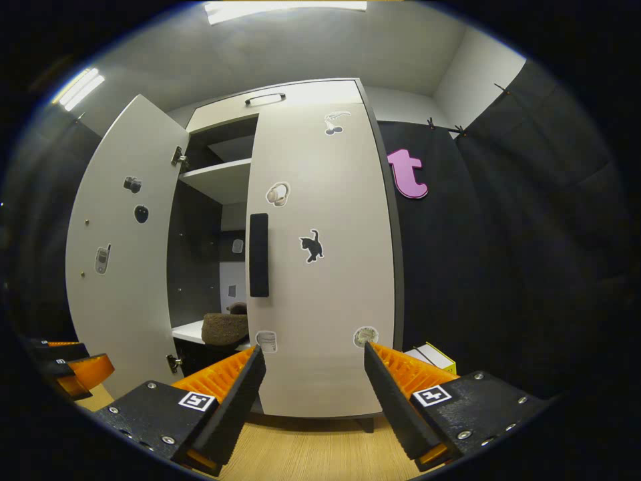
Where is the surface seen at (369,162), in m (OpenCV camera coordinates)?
(0.096, -0.172, 0.381)

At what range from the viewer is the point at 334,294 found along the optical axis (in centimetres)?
34.3

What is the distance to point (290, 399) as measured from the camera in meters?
0.309

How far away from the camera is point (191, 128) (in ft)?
1.528

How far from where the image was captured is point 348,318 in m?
0.333

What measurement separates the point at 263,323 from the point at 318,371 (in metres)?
0.145

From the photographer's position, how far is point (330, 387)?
0.308 meters

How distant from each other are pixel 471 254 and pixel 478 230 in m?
0.126

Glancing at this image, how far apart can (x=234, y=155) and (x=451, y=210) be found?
0.895 meters

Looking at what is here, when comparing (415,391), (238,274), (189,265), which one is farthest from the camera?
(238,274)

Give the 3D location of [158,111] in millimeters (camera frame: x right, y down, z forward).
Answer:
(-404, -380, 323)

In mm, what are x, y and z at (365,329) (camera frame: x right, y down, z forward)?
(78, 168, 326)

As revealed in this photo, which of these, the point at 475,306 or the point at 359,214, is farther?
the point at 475,306

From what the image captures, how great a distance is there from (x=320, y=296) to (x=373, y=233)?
5.94 inches

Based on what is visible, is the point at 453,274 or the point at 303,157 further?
the point at 453,274

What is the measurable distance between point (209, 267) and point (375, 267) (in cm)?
55.9

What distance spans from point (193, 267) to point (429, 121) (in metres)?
1.388

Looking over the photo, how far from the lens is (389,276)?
1.113 feet

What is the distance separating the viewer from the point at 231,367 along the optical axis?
0.339ft

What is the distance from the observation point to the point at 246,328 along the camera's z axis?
38.2 centimetres

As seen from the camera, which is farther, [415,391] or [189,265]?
[189,265]

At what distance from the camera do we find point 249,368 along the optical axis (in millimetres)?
105

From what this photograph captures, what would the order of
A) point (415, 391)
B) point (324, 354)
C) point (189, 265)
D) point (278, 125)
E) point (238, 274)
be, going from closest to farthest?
point (415, 391), point (324, 354), point (278, 125), point (189, 265), point (238, 274)
